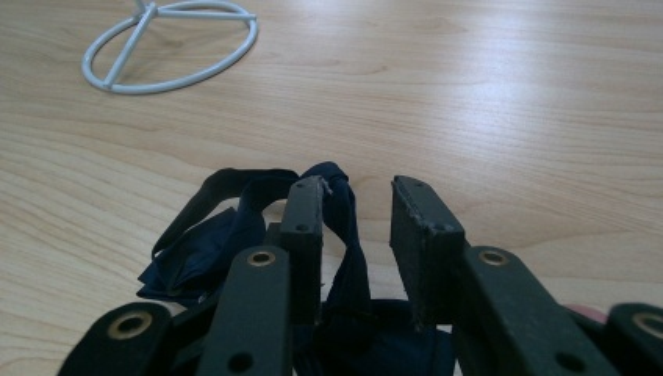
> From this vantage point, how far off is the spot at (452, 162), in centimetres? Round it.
Looking through the camera, the spot at (452, 162) is about 17 centimetres away.
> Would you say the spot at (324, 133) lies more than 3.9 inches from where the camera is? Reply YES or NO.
YES.
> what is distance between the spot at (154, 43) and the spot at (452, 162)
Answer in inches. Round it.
A straight line from the spot at (154, 43) to the spot at (452, 162) would be 10 inches long.
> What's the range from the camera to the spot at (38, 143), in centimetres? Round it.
The spot at (38, 143) appears at a camera distance of 21 centimetres.
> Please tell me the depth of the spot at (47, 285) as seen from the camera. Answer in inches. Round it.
The distance between the lens and the spot at (47, 285) is 6 inches.
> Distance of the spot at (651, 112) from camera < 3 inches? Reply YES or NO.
NO.
